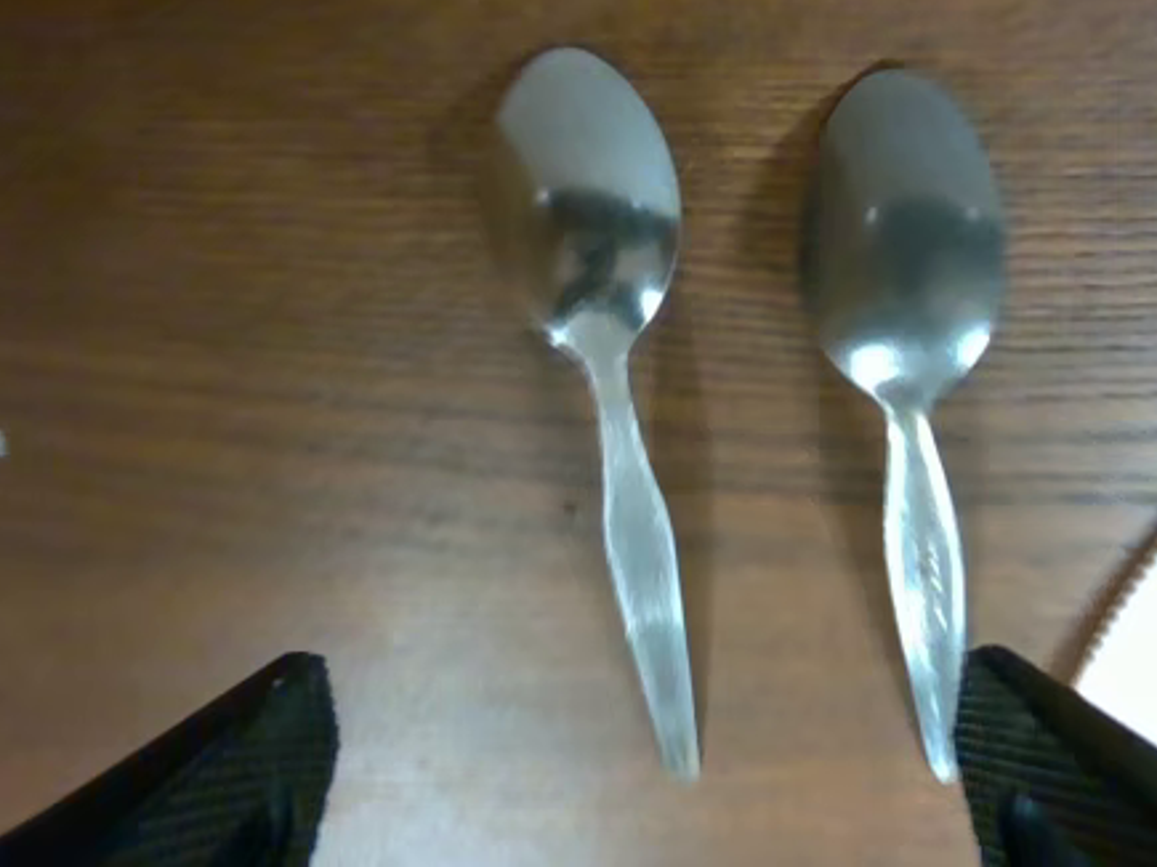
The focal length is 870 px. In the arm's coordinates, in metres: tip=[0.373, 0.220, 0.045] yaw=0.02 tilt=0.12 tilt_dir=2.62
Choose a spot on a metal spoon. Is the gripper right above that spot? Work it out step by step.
Metal spoon: at (905, 211)
Going straight down, the gripper lands at: (680, 459)
Error right in the image ~ 0.031 m
Error up in the image ~ 0.045 m
Image right, in the arm's axes = (cos(yaw), sin(yaw)) = (cos(0.02), sin(0.02)) = (1.000, 0.020)
Image up, in the arm's axes = (-sin(yaw), cos(yaw)) = (-0.020, 1.000)
Move = error right * image right + error up * image up = 0.031 * (1.000, 0.020) + 0.045 * (-0.020, 1.000) = (0.030, 0.046) m
New position = tip + move = (0.373, 0.220) + (0.030, 0.046) = (0.403, 0.266) m
Length of the move = sqrt(0.030**2 + 0.046**2) = 0.055 m
Lined up (within 0.02 m)? 0.055 >= 0.02, so no
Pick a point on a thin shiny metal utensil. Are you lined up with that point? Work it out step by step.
Thin shiny metal utensil: at (581, 184)
Going straight down, the gripper lands at: (680, 459)
Error right in the image ~ -0.014 m
Error up in the image ~ 0.047 m
Image right, in the arm's axes = (cos(yaw), sin(yaw)) = (cos(0.02), sin(0.02)) = (1.000, 0.020)
Image up, in the arm's axes = (-sin(yaw), cos(yaw)) = (-0.020, 1.000)
Move = error right * image right + error up * image up = -0.014 * (1.000, 0.020) + 0.047 * (-0.020, 1.000) = (-0.015, 0.047) m
New position = tip + move = (0.373, 0.220) + (-0.015, 0.047) = (0.358, 0.267) m
Length of the move = sqrt((-0.015)**2 + 0.047**2) = 0.049 m
Lined up (within 0.02 m)? 0.049 >= 0.02, so no
